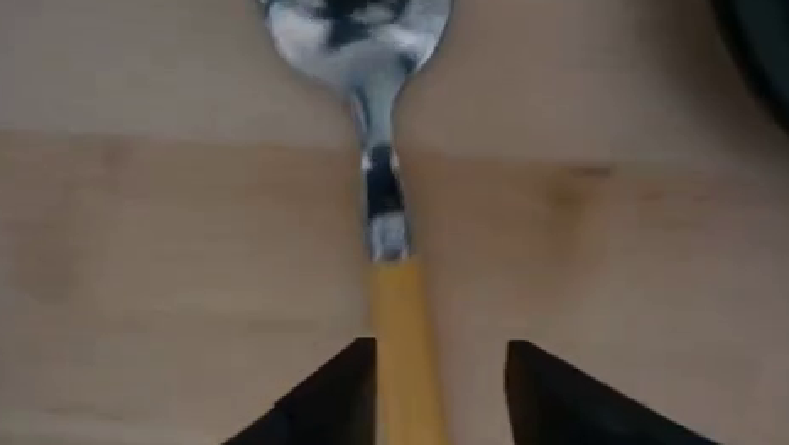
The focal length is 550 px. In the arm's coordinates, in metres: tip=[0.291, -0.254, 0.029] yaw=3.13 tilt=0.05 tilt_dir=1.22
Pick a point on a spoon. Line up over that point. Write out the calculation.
Spoon: at (397, 217)
Where the gripper would land: (439, 290)
Offset right in the image ≈ -0.011 m
Offset up in the image ≈ 0.020 m
Image right, in the arm's axes = (cos(yaw), sin(yaw)) = (cos(3.13), sin(3.13)) = (-1.000, 0.012)
Image up, in the arm's axes = (-sin(yaw), cos(yaw)) = (-0.012, -1.000)
Move = offset right × image right + offset up × image up = -0.011 × (-1.000, 0.012) + 0.020 × (-0.012, -1.000) = (0.011, -0.020) m
Target = tip + move = (0.291, -0.254) + (0.011, -0.020) = (0.302, -0.274) m
Distance to move = √(0.011² + (-0.020)²) = 0.023 m
Already lined up (within 0.02 m)? 0.023 ≥ 0.02, so no
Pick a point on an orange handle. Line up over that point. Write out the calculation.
Orange handle: at (411, 420)
Where the gripper would land: (439, 290)
Offset right in the image ≈ -0.008 m
Offset up in the image ≈ -0.039 m
Image right, in the arm's axes = (cos(yaw), sin(yaw)) = (cos(3.13), sin(3.13)) = (-1.000, 0.012)
Image up, in the arm's axes = (-sin(yaw), cos(yaw)) = (-0.012, -1.000)
Move = offset right × image right + offset up × image up = -0.008 × (-1.000, 0.012) + (-0.039) × (-0.012, -1.000) = (0.008, 0.039) m
Target = tip + move = (0.291, -0.254) + (0.008, 0.039) = (0.299, -0.215) m
Distance to move = √(0.008² + 0.039²) = 0.040 m
Already lined up (within 0.02 m)? 0.040 ≥ 0.02, so no
